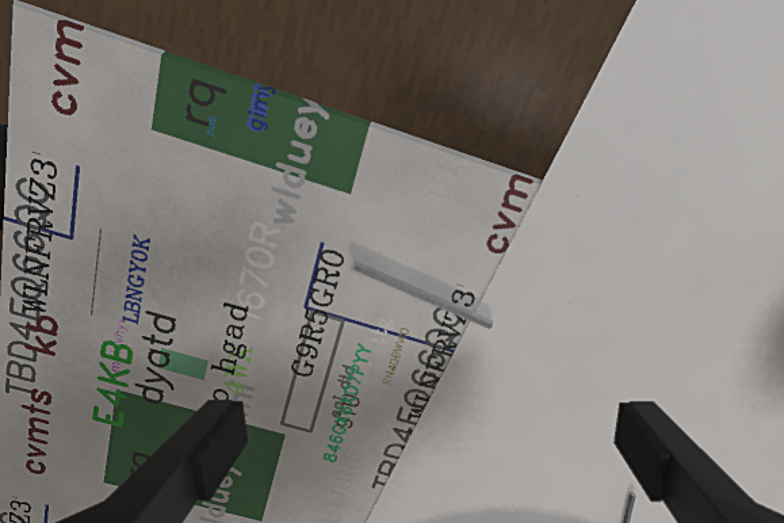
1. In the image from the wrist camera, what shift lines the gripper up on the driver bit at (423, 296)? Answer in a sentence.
You'd go 4 millimeters to the left and 7 millimeters up.
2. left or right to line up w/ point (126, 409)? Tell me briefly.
left
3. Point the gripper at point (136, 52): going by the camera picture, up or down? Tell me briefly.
Direction: up.
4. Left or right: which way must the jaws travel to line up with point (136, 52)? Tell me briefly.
Looks like left.
